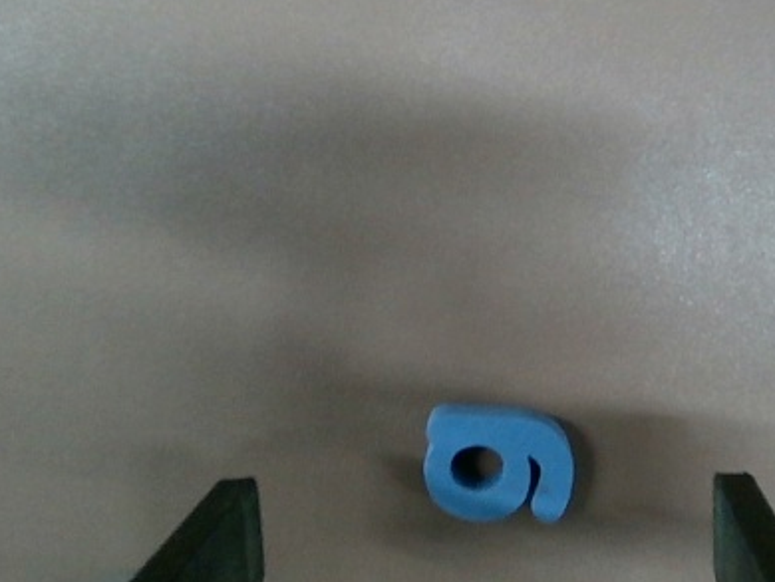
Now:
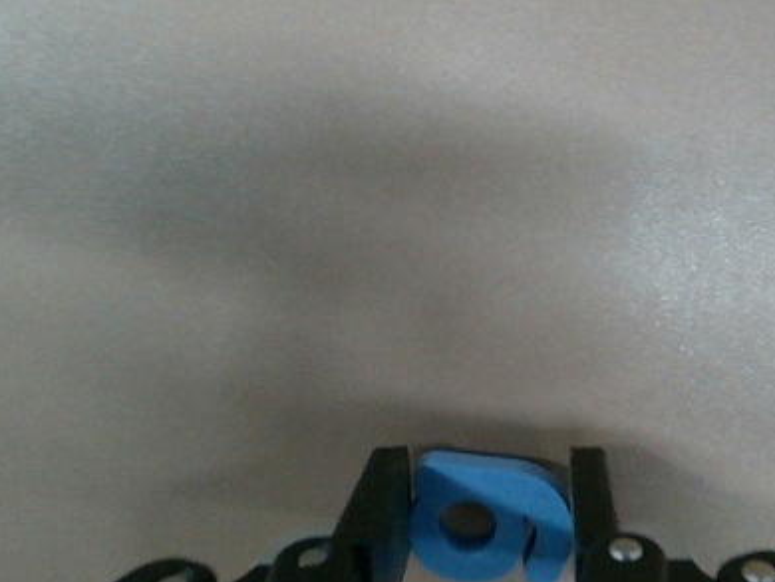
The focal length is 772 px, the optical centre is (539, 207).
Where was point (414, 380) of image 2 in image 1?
[430, 341]
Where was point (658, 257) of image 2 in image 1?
[655, 214]
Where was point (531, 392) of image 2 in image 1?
[541, 347]
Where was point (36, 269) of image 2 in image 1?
[73, 255]
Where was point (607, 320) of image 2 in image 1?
[609, 276]
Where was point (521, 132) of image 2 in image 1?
[518, 102]
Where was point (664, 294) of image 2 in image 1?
[662, 249]
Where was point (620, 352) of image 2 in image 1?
[623, 306]
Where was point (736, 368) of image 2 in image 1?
[734, 316]
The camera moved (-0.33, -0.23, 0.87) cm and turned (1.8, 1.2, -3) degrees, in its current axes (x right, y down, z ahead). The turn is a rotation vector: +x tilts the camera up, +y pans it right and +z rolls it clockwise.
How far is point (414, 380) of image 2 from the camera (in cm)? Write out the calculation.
Same point in image 1: (430, 341)
Lens distortion: small
Without the rotation = (430, 341) rotated by (-1.8, -1.2, 3) degrees = (405, 360)
Disparity in y = 360 - 380 = -20 px
Pixels from centre = 360 - 207 = 153 px
Depth = (focal length * move down - pixels from centre * move ahead) / disparity = (772 * (-0.23) - 153 * 0.87) / (-20) = (-177.56 - 133.11) / (-20) = -310.67 / (-20) = 15.5 cm
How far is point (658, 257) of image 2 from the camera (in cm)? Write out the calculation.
Same point in image 1: (655, 214)
Lens distortion: small
Without the rotation = (655, 214) rotated by (-1.8, -1.2, 3) degrees = (637, 244)
Disparity in x = 637 - 658 = -21 px
Pixels from centre = 637 - 539 = 98 px
Depth = (focal length * move right - pixels from centre * move ahead) / disparity = (772 * (-0.33) - 98 * 0.87) / (-21) = (-254.76 - 85.26) / (-21) = -340.02 / (-21) = 16.2 cm
